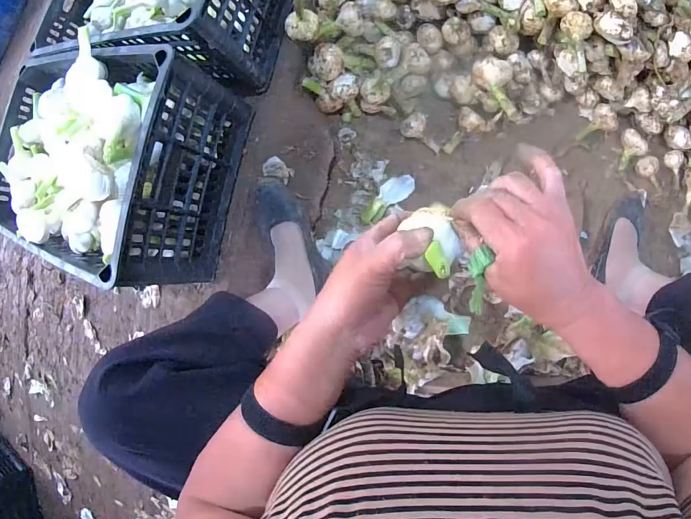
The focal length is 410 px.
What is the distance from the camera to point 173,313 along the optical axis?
2.149 feet

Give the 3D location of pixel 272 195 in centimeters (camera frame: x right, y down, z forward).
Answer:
(-11.3, -9.8, 61.8)

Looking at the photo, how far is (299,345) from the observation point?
0.301m

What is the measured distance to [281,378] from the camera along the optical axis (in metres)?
0.298

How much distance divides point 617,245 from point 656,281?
0.098 m

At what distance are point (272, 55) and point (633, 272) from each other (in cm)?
66.8

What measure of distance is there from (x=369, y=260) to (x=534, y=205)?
0.123 meters

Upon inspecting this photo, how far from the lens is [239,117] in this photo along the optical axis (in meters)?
0.600

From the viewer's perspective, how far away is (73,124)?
421 mm

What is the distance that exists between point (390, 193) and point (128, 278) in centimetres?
42.9

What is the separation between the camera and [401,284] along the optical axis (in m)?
0.338

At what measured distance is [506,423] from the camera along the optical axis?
9.40 inches

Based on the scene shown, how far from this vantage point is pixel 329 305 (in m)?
0.303

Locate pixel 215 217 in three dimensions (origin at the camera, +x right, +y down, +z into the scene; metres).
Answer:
(-0.202, -0.062, 0.609)

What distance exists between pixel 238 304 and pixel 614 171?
661 millimetres

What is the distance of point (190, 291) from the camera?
0.642m

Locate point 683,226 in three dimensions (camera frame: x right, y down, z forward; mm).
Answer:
(642, -53, 578)
